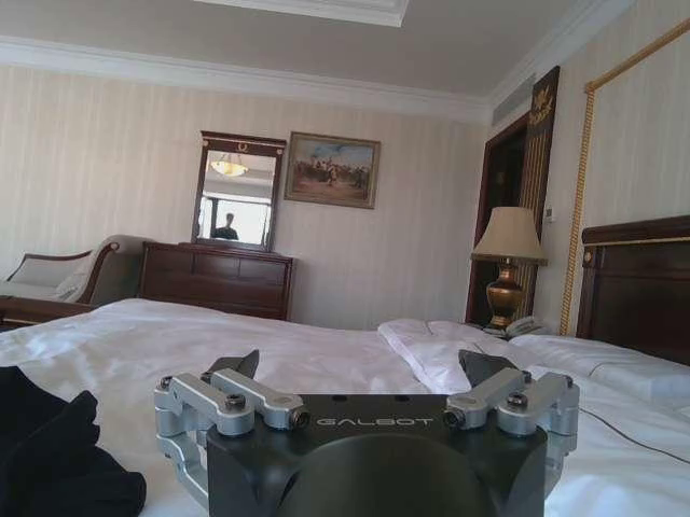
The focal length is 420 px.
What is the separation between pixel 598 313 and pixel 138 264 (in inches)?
125.16

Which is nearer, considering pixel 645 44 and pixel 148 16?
pixel 645 44

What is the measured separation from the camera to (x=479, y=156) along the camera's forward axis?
3.788m

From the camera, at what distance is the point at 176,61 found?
144.83 inches

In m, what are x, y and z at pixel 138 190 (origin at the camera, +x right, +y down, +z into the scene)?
(-1.769, -0.630, 3.699)

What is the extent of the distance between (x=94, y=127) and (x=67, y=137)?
249 mm

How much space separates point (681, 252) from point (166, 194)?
11.715 ft

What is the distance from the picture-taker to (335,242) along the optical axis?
3.757 m

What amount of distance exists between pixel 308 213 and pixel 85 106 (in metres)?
2.175

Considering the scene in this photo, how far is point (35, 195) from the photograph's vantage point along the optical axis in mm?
3669

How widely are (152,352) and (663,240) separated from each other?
1.773 metres

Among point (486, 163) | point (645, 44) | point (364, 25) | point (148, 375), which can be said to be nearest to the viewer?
point (148, 375)

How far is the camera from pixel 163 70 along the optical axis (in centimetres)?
369.9

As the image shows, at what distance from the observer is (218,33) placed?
124.66 inches

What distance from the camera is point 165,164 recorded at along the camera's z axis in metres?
3.706

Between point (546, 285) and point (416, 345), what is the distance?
5.028ft

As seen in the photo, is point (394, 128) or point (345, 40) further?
point (394, 128)

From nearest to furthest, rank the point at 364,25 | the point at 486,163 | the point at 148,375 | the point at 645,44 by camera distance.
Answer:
the point at 148,375 → the point at 645,44 → the point at 364,25 → the point at 486,163

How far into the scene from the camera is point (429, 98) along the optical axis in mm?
3774

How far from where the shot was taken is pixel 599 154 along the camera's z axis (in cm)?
209.9

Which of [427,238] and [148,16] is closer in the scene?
[148,16]

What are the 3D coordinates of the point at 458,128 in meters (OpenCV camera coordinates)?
(1.069, -1.195, 3.783)

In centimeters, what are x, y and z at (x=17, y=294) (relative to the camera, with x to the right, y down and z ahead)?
(-232.4, 23.9, 302.5)
